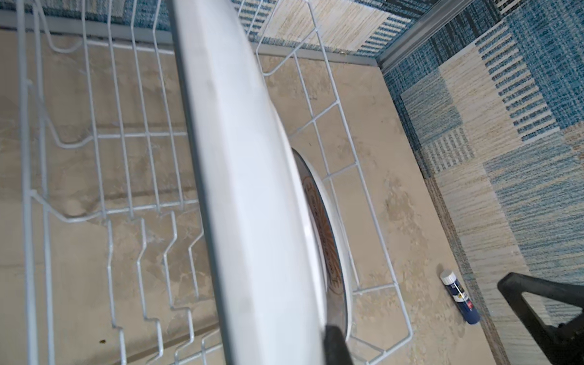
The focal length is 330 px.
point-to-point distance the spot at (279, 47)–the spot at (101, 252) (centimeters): 42.0
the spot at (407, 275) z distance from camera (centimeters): 56.6
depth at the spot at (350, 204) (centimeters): 54.6
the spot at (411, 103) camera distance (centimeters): 74.9
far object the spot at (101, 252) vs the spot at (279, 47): spot at (279, 47)
